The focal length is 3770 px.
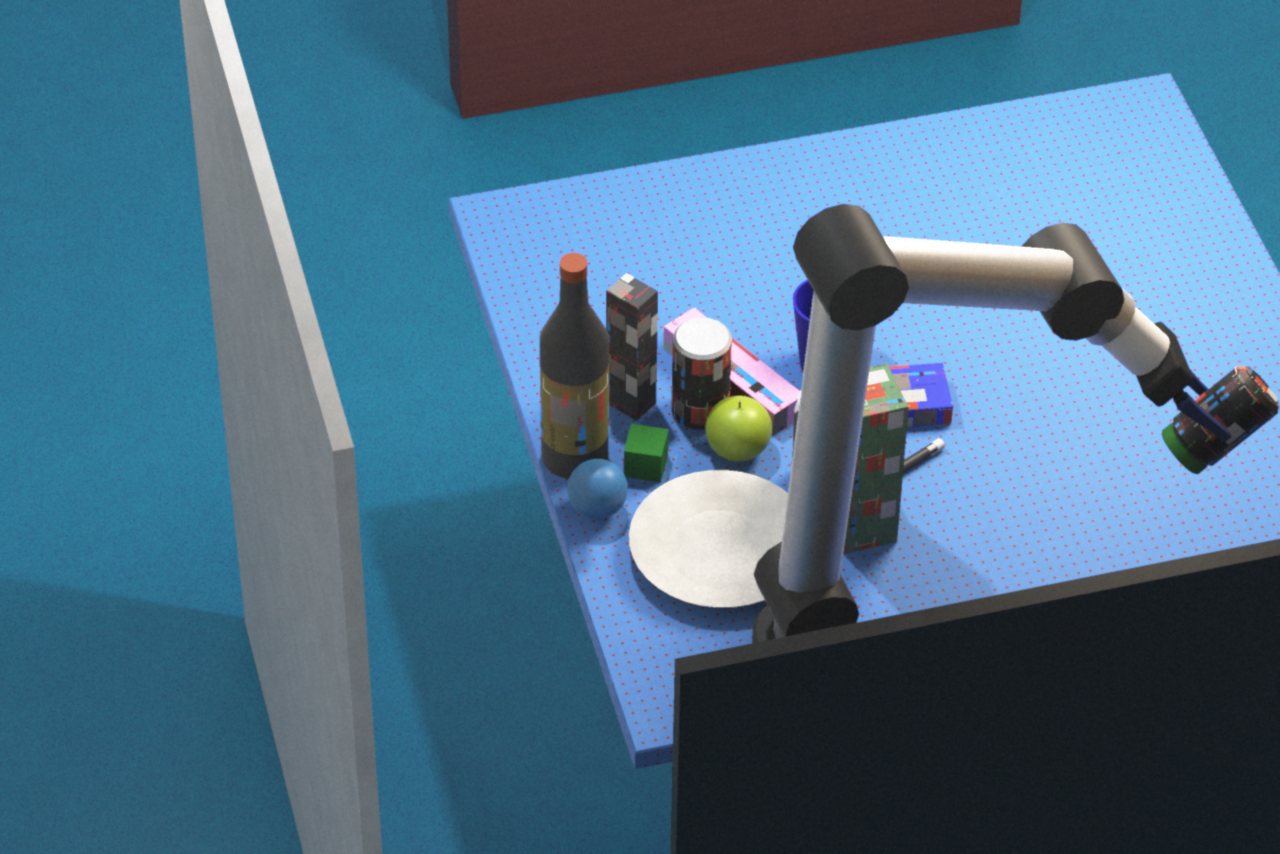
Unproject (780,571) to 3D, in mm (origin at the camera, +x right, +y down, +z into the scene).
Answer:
(147, 151, 3939)

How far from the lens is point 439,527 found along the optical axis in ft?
16.810

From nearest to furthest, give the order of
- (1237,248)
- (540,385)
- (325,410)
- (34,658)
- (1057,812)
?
(325,410) → (1057,812) → (540,385) → (1237,248) → (34,658)

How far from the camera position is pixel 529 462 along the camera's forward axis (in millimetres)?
5208

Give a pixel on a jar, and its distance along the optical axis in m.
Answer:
[1232, 409], 3.980 m

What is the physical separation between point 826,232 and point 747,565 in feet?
2.001

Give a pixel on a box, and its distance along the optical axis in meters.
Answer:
(632, 345), 4.196 meters

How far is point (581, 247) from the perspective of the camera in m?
4.475

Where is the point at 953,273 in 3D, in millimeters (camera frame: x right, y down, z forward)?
(309, -151, 3708)

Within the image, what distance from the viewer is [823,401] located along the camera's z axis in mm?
3730

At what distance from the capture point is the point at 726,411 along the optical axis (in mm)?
4199

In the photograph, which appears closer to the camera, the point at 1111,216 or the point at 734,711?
the point at 734,711

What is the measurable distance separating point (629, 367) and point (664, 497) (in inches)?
6.24

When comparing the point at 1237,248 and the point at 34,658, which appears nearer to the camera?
the point at 1237,248

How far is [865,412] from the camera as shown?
3992 millimetres

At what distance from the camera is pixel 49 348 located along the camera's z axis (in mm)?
5353

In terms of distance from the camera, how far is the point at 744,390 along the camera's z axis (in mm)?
4263

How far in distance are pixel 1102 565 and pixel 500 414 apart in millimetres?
1347

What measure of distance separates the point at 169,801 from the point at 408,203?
1.144 metres
